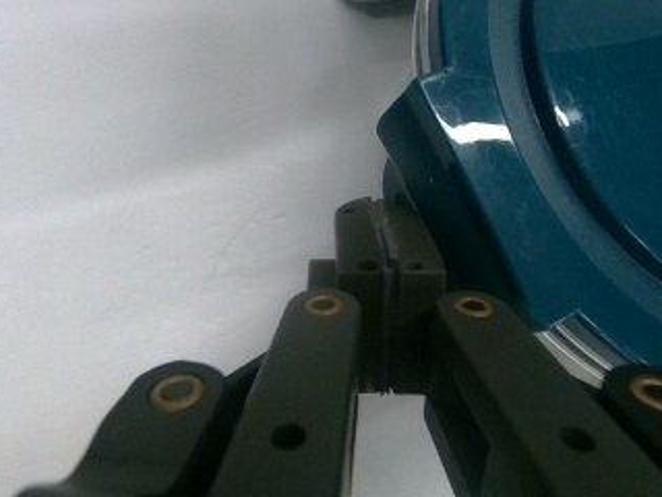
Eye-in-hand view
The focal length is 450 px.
- Depth to point [1, 338], please. Report lengths in cm.
- 11.9 cm.
- Looking at this photo, what's the depth of the teal lid at pixel [629, 156], in cm?
- 9.3 cm.
- How far into the scene is point [516, 154], counting from the camera, in cm?
- 8.8 cm.
